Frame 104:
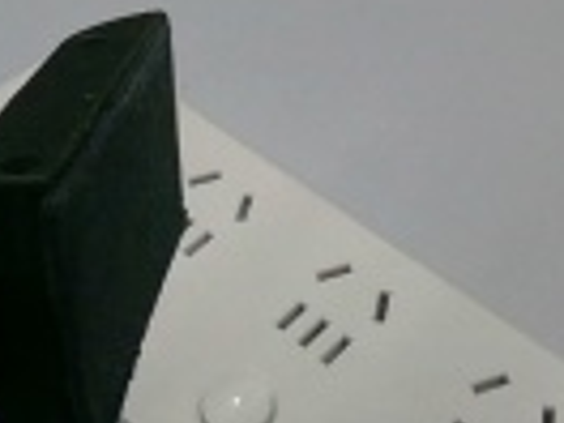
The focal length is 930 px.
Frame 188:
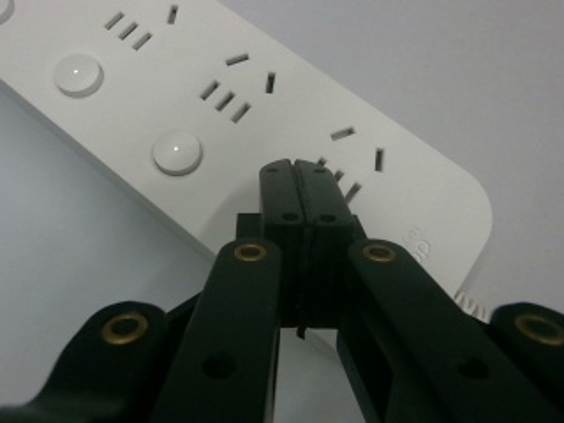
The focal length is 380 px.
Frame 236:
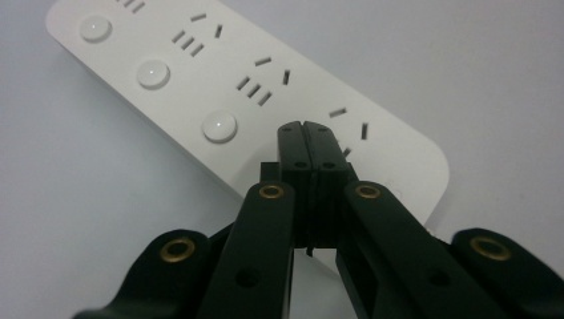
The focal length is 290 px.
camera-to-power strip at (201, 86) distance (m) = 0.13
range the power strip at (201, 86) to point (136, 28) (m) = 0.05
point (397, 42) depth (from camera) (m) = 0.17
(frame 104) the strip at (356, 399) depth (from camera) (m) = 0.19
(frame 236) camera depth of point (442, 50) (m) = 0.17
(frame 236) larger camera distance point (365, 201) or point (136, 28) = point (136, 28)
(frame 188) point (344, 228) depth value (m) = 0.08
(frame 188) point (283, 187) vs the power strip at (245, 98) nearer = point (283, 187)
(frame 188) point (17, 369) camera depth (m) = 0.12
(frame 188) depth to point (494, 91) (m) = 0.16
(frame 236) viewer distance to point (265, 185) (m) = 0.08
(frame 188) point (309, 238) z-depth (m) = 0.08
